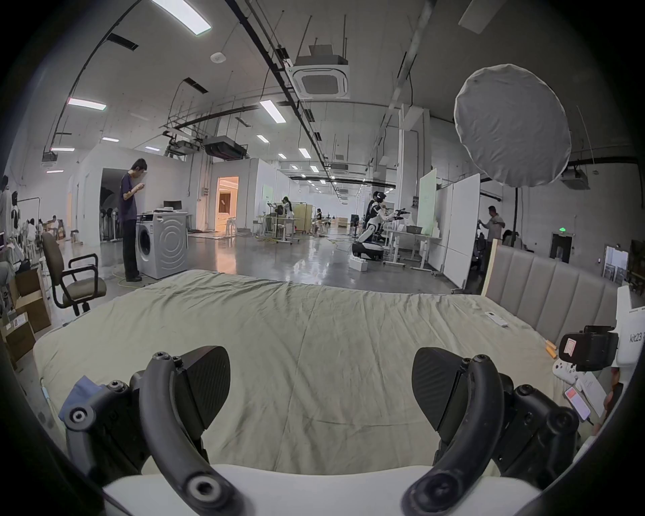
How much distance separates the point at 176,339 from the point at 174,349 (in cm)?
5.5

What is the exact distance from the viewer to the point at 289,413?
29.8 centimetres

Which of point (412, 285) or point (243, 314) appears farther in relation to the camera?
point (412, 285)

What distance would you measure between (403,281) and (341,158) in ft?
21.068

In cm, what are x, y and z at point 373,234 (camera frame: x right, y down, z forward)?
(115.8, -56.6, 427.4)

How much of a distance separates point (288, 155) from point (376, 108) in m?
3.969

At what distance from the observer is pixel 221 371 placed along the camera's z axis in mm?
87

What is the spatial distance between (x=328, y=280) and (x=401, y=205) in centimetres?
406.8

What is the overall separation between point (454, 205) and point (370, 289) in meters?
2.258

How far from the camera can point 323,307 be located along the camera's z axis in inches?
31.21

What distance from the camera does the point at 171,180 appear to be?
528.9 cm

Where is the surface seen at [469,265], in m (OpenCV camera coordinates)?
(2.104, 0.090, 2.224)

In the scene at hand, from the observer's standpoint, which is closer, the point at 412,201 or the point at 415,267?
the point at 415,267

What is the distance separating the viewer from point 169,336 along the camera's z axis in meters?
0.443

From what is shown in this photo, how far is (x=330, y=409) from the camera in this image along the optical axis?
1.047 feet

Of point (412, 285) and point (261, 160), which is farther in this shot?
point (261, 160)

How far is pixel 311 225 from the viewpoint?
23.679ft

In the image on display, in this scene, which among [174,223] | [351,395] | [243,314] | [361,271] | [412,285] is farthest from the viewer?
[361,271]

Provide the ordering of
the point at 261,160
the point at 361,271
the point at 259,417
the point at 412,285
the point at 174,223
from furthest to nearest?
the point at 261,160 > the point at 361,271 > the point at 412,285 > the point at 174,223 > the point at 259,417

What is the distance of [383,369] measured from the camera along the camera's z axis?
17.45 inches

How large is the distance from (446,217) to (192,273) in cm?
397.6

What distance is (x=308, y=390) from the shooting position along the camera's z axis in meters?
0.366

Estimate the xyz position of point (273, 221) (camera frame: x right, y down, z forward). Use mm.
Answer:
(-1734, -1306, 6520)
